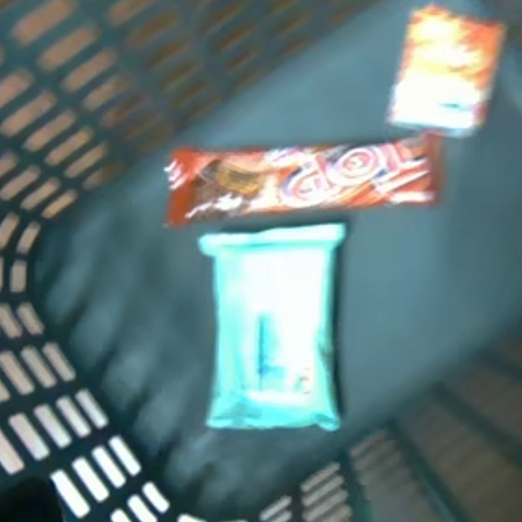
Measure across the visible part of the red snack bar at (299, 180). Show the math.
Physical size ≈ 17.6 cm
Edge pixels: (171, 188), (438, 172)
Size in the image = √((438 - 171)² + (188 - 172)²) = 267 px
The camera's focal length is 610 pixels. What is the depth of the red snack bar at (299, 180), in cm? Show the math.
Depth = focal length × physical size / size in the image = 610 × 17.6 / 267 = 40.2 cm
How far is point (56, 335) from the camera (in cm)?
38.6
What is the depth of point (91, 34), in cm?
26.3
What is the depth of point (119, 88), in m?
0.311
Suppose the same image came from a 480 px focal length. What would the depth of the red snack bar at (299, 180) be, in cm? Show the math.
Depth = focal length × physical size / size in the image = 480 × 17.6 / 267 = 31.6 cm
